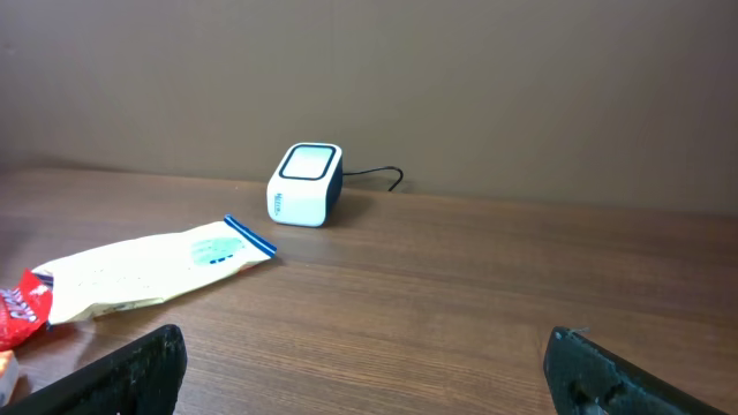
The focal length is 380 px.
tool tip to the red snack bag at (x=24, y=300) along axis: 217 millimetres
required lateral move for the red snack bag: Left
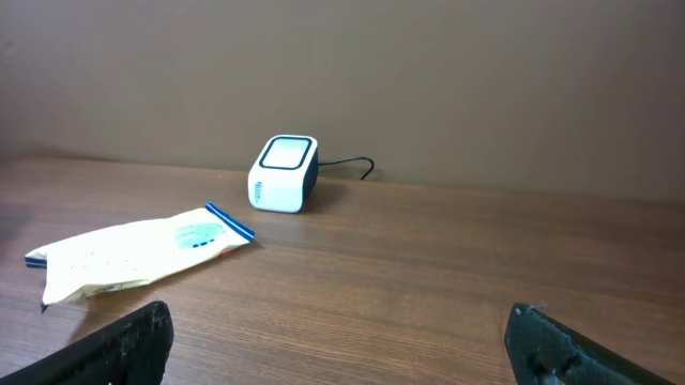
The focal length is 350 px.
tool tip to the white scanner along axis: 411 millimetres
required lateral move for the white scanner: Left
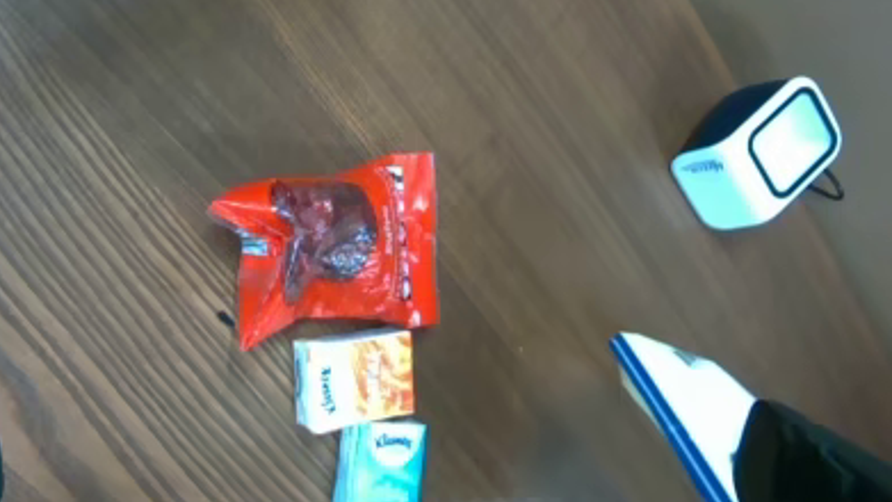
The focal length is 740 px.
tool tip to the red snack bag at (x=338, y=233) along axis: 298 millimetres
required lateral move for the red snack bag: Left
